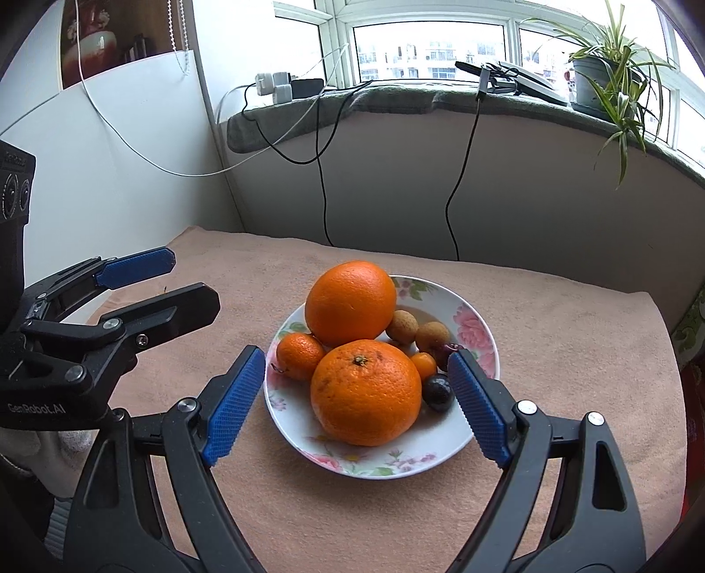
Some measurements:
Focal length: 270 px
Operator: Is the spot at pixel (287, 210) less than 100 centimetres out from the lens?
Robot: Yep
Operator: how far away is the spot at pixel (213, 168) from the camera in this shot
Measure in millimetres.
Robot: About 516 millimetres
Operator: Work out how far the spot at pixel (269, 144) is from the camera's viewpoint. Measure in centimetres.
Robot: About 45.0 centimetres
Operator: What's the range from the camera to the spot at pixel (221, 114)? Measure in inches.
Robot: About 18.2 inches
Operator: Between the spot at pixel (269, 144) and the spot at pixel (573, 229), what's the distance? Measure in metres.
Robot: About 0.558 metres
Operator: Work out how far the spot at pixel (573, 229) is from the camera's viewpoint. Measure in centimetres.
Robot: About 32.9 centimetres
